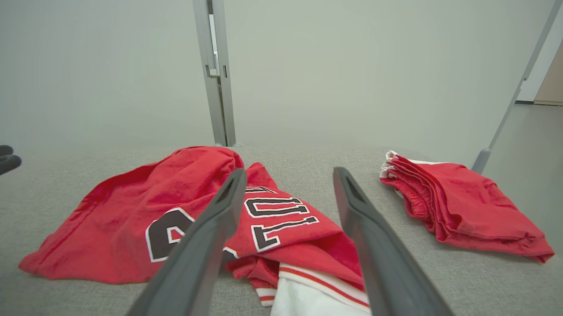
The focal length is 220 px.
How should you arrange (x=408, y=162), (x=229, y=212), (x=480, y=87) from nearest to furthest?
(x=229, y=212) < (x=408, y=162) < (x=480, y=87)

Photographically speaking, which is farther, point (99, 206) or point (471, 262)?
point (99, 206)

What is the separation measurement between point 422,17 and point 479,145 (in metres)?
0.546

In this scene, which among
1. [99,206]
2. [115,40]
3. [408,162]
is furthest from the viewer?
[115,40]

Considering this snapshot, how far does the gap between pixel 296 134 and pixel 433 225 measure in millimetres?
564

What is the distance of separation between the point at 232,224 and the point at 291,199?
0.152 metres

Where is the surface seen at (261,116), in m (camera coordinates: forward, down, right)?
(0.746, -0.141, -0.064)

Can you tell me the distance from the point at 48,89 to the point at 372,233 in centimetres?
104.0

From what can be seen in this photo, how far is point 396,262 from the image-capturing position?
0.061 metres

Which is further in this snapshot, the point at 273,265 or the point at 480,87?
the point at 480,87

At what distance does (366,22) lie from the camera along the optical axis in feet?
2.004

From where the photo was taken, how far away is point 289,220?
0.208 meters

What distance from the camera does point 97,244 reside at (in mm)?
225

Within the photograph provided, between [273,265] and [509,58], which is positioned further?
[509,58]

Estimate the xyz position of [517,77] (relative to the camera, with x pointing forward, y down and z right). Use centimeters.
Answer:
(68.2, -27.0, 80.1)

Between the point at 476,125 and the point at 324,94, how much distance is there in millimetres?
586

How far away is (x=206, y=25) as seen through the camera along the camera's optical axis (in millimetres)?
610

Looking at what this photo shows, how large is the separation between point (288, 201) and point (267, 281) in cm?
7.8

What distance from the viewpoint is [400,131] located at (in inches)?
30.67

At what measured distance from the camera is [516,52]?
643 mm

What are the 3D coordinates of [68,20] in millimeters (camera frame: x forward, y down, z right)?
(587, -400, -613)

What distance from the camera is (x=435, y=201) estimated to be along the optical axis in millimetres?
254

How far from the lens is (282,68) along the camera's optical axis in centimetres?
67.0
